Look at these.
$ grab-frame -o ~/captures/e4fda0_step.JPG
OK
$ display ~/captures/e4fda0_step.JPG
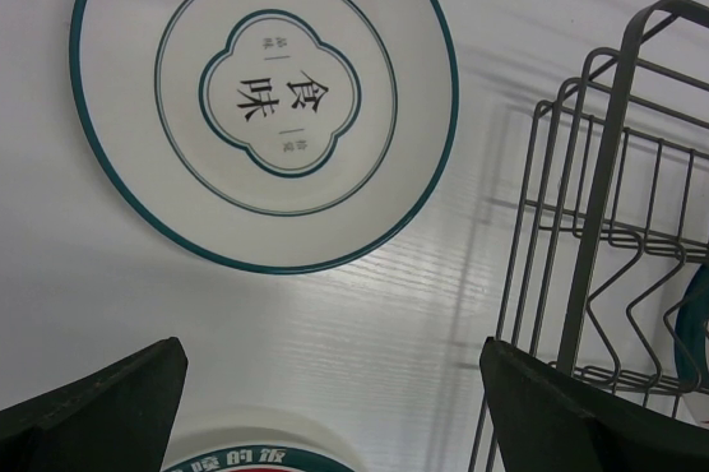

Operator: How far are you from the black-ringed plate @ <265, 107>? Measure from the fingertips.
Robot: 174 mm
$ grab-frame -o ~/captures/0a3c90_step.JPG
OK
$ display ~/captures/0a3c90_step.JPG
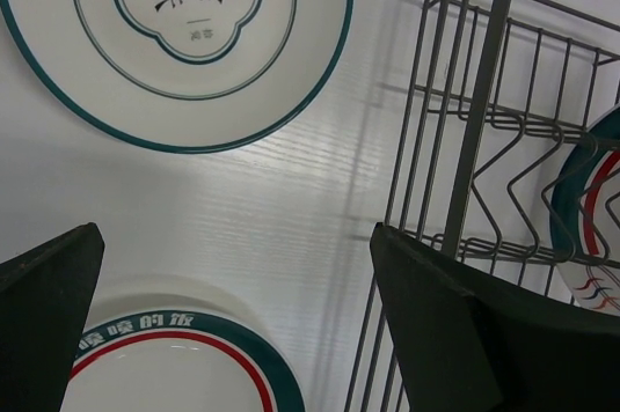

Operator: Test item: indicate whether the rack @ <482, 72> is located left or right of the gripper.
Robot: right
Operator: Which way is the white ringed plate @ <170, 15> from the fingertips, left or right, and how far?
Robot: left: 41 mm
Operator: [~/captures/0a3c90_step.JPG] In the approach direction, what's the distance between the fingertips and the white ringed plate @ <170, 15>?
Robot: 162 mm
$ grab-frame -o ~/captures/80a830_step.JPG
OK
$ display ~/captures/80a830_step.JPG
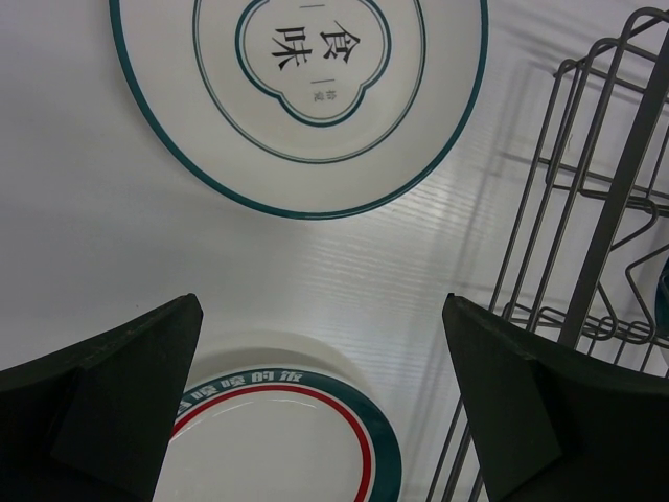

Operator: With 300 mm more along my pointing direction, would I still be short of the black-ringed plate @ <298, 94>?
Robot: no
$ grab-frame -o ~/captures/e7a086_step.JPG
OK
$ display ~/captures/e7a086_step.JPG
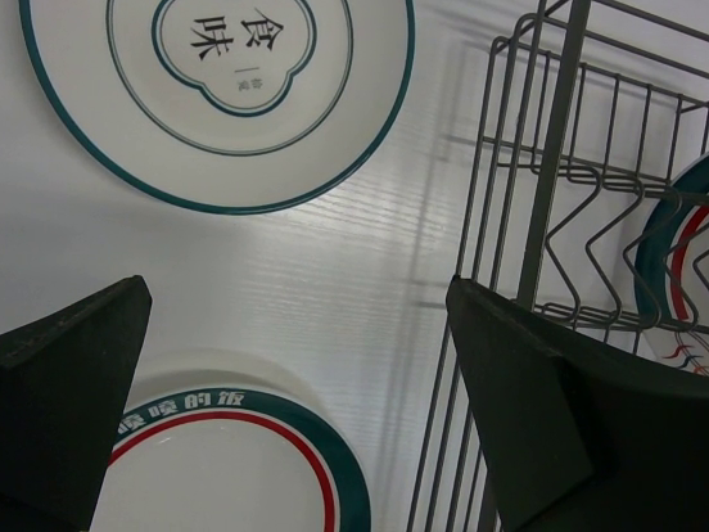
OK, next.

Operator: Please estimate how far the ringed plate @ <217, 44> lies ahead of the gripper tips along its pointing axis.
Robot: 167 mm
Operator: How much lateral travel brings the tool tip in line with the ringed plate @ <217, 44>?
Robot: left: 46 mm
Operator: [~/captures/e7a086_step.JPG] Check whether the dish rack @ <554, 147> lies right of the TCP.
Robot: yes
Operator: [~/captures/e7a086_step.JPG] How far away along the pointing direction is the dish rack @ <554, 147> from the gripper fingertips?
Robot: 84 mm
